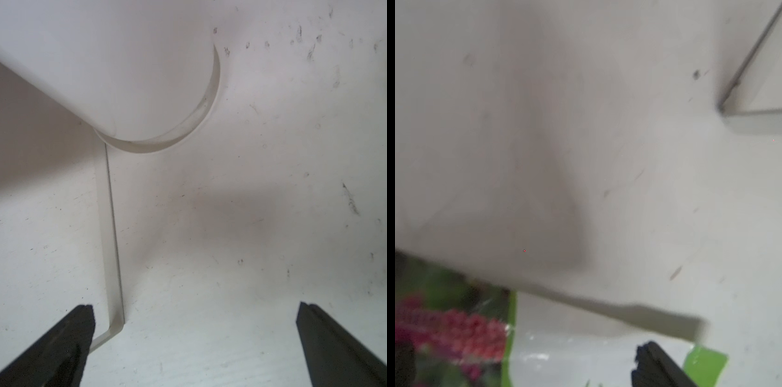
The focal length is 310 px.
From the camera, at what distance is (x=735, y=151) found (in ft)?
0.476

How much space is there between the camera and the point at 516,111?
9.2 cm

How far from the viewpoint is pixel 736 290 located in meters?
0.162

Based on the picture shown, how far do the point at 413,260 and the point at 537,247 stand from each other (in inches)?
1.55

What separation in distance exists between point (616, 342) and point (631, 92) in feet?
0.289

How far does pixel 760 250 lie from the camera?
166 millimetres

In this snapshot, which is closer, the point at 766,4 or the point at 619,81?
the point at 619,81

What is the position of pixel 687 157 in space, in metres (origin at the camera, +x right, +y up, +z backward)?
(0.036, 0.013, -0.132)

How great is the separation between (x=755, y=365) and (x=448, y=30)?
0.649ft

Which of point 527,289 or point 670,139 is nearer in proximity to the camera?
point 527,289

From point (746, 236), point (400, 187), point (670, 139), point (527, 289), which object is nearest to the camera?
point (400, 187)

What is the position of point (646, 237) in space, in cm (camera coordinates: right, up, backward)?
(2.0, -1.5, -12.8)

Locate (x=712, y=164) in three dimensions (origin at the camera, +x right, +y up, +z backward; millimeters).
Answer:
(48, 12, -139)

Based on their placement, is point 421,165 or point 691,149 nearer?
point 421,165

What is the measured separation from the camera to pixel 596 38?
10.2 cm

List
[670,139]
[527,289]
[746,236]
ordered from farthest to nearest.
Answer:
[746,236] > [670,139] > [527,289]

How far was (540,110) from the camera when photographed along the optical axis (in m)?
0.096

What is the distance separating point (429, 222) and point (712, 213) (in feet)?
0.371

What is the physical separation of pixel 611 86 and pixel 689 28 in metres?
0.039

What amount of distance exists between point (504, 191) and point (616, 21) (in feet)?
0.211

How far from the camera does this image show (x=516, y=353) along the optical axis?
10.4cm

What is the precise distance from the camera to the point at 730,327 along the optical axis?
0.540 ft

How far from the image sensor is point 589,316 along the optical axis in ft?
0.390
